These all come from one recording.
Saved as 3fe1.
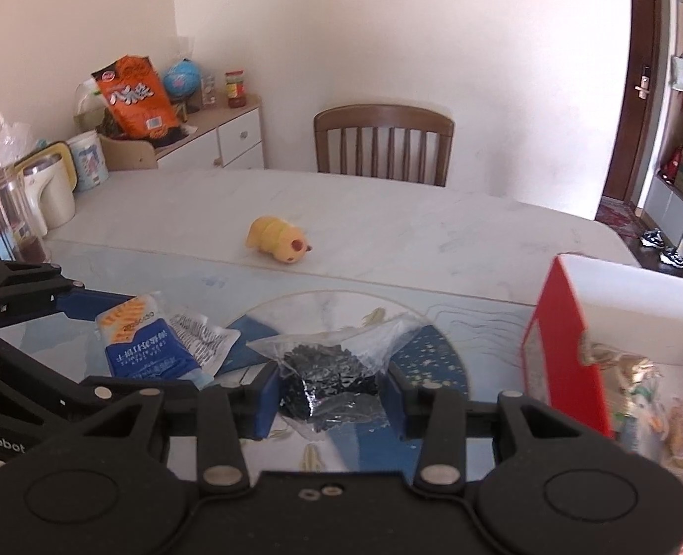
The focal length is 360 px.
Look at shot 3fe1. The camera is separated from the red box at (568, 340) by 22.0 cm.
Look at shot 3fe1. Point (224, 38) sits 109.9 cm from the camera.
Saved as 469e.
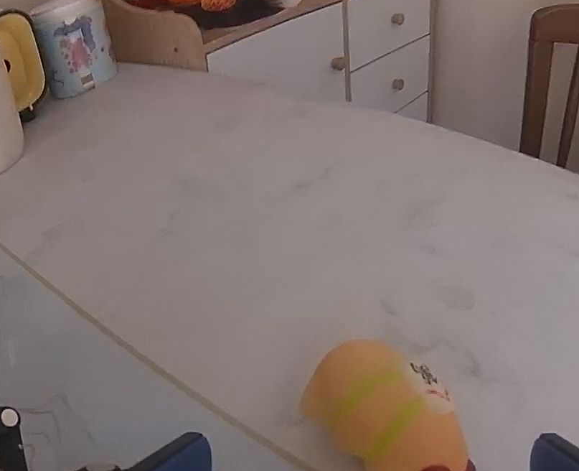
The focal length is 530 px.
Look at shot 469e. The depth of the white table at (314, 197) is 38.5 cm.
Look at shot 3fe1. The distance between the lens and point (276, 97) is 120.8 cm.
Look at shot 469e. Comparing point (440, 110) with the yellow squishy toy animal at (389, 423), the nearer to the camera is the yellow squishy toy animal at (389, 423).
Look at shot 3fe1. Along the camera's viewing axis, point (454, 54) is 98.1 cm out.
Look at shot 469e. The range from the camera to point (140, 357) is 28.9 cm.
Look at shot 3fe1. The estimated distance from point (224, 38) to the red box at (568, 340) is 140.0 cm.
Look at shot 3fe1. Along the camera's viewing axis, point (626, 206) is 238.1 cm out.
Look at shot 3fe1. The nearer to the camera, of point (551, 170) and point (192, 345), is point (192, 345).
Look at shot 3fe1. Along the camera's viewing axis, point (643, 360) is 23.8 cm out.
